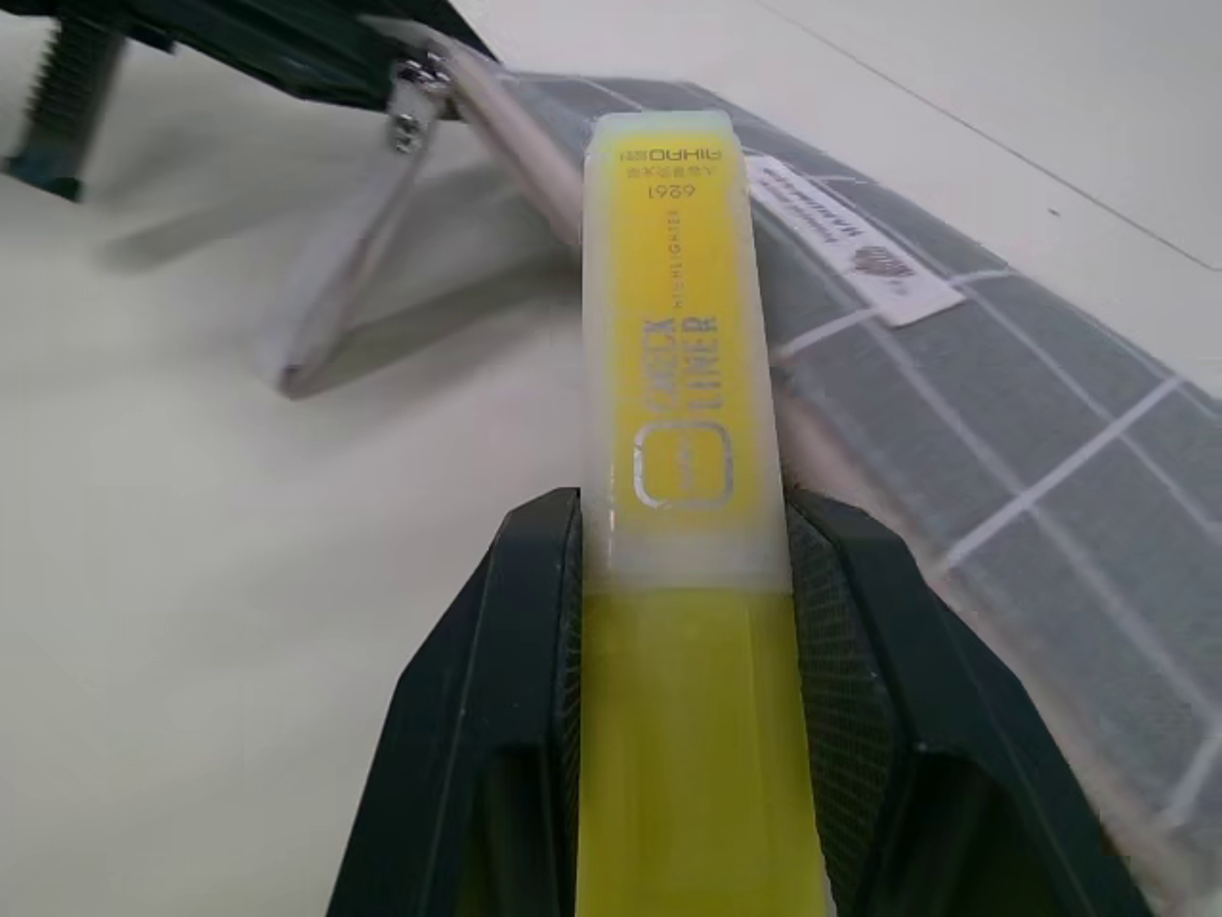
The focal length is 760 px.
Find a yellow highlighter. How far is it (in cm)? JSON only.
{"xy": [697, 807], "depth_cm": 7.8}
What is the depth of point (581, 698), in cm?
8.1
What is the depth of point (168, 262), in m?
0.169
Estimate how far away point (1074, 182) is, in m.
0.253
